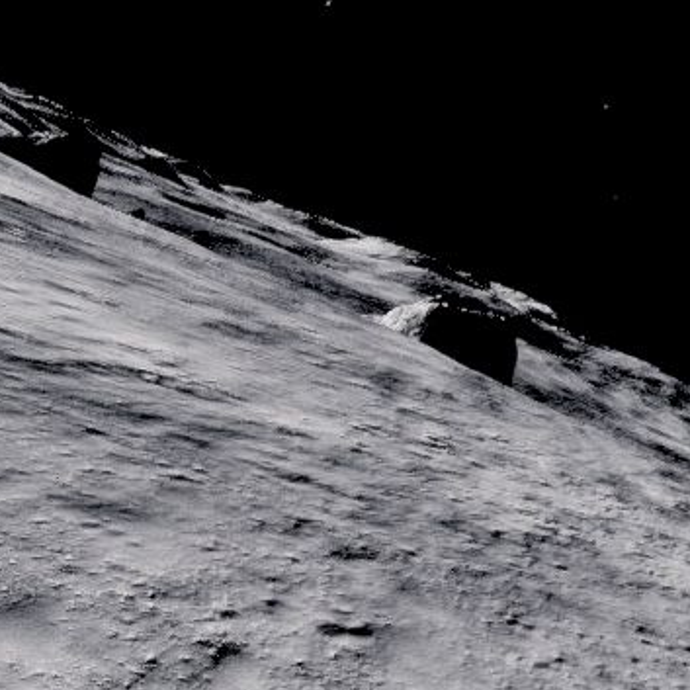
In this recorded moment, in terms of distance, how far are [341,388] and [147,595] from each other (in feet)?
56.2

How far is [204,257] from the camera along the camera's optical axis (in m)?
48.8

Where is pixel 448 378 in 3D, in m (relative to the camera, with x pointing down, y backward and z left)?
(1.95, -39.83, -6.75)

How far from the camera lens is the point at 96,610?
7.77 metres

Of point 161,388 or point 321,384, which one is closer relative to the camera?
point 161,388

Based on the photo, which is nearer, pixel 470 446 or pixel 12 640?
pixel 12 640

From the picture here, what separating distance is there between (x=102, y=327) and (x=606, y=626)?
1547 cm

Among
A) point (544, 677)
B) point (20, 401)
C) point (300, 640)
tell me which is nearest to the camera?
point (300, 640)

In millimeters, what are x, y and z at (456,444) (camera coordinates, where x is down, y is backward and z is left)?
(3571, -23574, -4251)

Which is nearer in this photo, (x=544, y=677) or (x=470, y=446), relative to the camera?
(x=544, y=677)

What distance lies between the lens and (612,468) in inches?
1254

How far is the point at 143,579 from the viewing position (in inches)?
340

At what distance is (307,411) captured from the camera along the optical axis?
1976 centimetres

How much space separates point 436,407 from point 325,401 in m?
9.03

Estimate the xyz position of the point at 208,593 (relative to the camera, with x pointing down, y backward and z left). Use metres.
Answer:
(3.08, -8.86, 1.65)

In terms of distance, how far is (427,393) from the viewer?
3202cm

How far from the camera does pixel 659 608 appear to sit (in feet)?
49.0

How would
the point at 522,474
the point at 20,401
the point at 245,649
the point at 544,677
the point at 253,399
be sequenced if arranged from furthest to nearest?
the point at 522,474
the point at 253,399
the point at 20,401
the point at 544,677
the point at 245,649

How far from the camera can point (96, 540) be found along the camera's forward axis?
9.06 m

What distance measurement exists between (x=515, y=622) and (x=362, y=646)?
12.2 ft

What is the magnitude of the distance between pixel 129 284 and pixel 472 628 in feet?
72.5

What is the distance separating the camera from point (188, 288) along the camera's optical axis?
33.5 metres

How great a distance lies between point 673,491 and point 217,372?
81.6 ft
